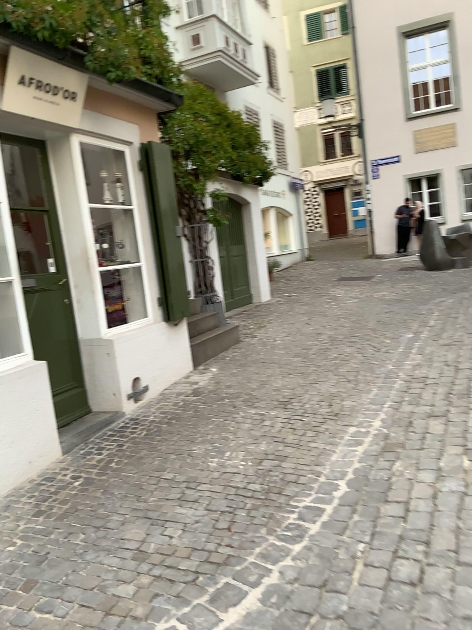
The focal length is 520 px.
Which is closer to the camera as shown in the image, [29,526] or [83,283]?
[29,526]

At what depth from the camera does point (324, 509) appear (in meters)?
2.66

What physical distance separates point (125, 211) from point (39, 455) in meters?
2.30

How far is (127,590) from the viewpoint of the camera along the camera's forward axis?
2184 millimetres

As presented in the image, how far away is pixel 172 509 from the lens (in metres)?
2.80

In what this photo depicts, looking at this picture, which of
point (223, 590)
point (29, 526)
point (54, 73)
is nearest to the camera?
point (223, 590)

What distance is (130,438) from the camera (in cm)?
386

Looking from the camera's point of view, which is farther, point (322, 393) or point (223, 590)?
point (322, 393)

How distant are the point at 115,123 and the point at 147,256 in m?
1.19

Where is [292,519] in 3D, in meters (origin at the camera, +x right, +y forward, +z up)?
(0.28, 2.60, -1.02)

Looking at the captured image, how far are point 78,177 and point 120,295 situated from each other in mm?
1101

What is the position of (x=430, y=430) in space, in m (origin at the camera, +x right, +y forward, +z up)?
(1.28, 3.46, -0.77)

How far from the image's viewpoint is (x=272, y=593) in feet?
6.80

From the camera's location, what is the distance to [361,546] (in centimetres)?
231

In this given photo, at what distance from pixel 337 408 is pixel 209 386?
4.32 feet

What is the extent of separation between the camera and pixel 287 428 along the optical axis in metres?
3.80

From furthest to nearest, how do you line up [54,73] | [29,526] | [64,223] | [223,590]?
[64,223], [54,73], [29,526], [223,590]

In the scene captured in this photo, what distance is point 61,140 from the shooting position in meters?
4.12

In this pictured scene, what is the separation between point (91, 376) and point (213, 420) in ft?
3.72

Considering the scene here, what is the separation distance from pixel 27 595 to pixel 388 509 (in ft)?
5.53

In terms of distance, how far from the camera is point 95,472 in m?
3.36

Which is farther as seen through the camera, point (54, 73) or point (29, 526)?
point (54, 73)

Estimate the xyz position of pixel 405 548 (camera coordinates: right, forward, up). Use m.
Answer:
(0.72, 2.25, -1.01)
